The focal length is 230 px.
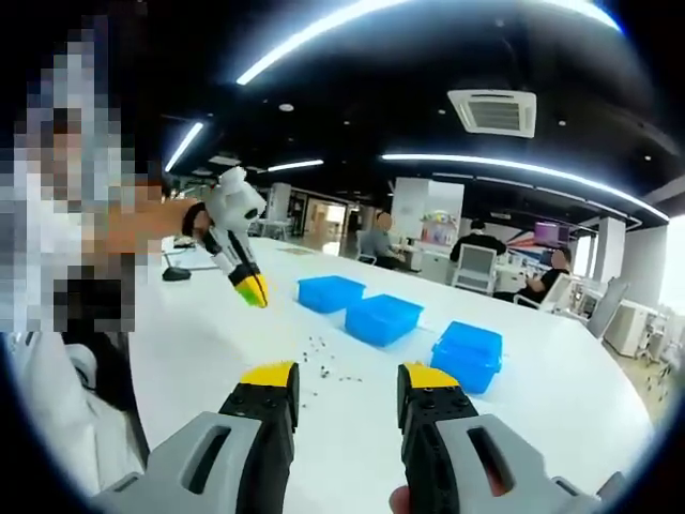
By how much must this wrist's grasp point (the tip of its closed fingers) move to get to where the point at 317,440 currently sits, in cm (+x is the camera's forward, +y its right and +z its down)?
(5.6, -4.4, 13.9)

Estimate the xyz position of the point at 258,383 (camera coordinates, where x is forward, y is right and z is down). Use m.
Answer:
(0.081, -0.038, 0.054)

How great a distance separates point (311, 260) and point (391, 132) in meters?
2.801

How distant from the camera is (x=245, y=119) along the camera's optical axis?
3.005 m

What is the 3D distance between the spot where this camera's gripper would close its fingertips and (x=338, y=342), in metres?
0.308

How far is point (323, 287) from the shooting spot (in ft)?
2.171

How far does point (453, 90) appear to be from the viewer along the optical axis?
1577 mm

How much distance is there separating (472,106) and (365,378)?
254.8cm

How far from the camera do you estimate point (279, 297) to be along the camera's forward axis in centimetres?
60.0

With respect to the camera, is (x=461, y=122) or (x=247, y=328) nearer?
(x=247, y=328)

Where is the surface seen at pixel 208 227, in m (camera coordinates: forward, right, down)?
(0.280, -0.201, -0.045)

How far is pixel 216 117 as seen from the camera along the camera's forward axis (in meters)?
2.840

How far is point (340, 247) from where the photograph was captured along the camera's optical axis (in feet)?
15.013

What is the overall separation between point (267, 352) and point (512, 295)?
7.365ft

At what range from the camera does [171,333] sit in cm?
29.9

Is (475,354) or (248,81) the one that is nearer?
(475,354)

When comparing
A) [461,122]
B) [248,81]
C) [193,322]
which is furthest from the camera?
[461,122]

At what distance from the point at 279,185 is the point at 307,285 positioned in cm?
461.0

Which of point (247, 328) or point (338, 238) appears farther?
point (338, 238)

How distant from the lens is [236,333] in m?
0.368

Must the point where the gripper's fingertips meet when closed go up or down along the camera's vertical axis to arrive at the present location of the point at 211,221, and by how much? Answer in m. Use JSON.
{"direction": "up", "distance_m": 0.110}

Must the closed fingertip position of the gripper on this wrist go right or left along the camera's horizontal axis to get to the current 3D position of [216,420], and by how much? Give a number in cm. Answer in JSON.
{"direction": "left", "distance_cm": 5.4}

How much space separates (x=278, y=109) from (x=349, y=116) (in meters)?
1.071

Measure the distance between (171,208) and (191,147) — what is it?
5482 millimetres

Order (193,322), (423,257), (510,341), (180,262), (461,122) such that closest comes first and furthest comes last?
(193,322)
(510,341)
(180,262)
(461,122)
(423,257)

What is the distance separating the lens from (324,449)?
0.567 ft

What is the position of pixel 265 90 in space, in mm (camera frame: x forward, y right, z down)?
(2222, -1067, -2207)
